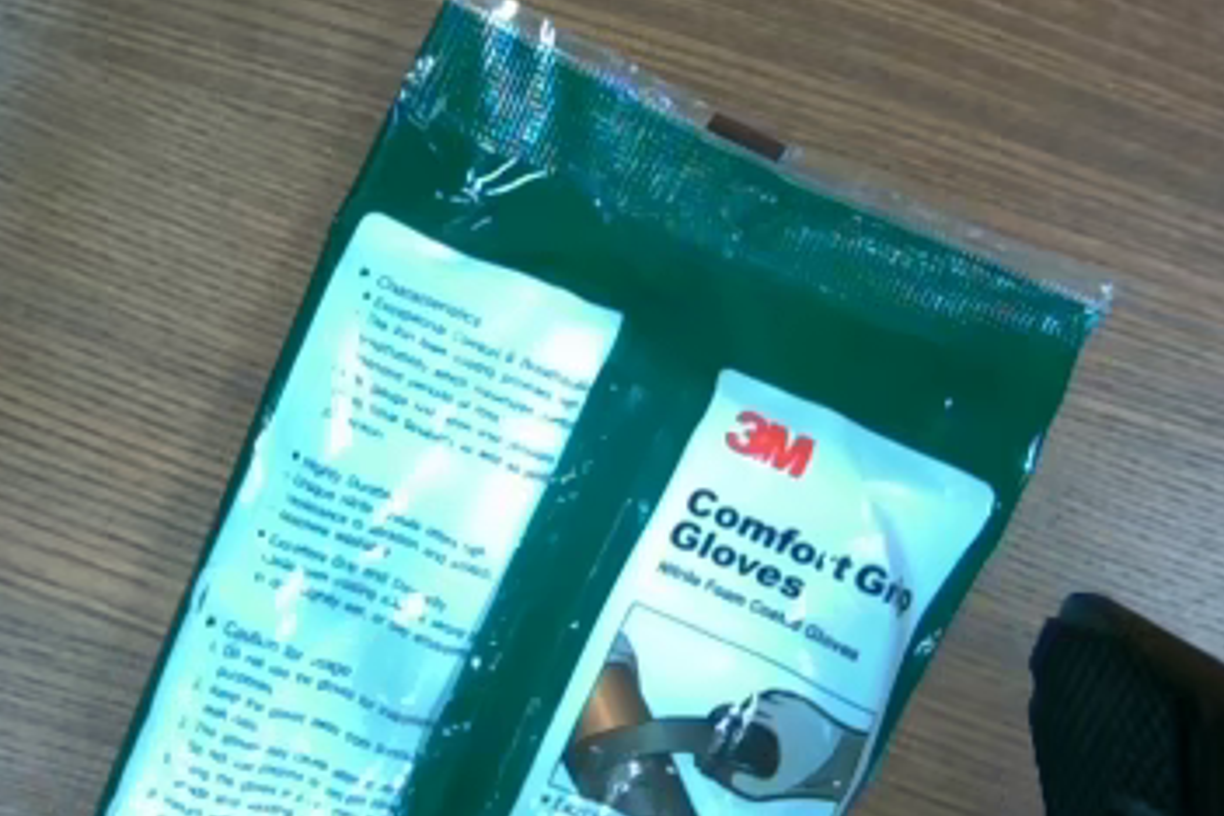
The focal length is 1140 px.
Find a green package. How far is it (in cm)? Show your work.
Location: (664, 392)
Edges: (253, 425), (892, 731)
Span in pixels = sqrt((892 - 253)**2 + (731 - 425)**2) = 708 px
True span ~ 13.6 cm
Distance from the camera = focal length * true span / span in pixels = 1140 * 13.6 / 708 = 21.9 cm
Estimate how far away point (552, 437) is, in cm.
20.7
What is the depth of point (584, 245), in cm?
20.9
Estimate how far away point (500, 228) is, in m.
0.209
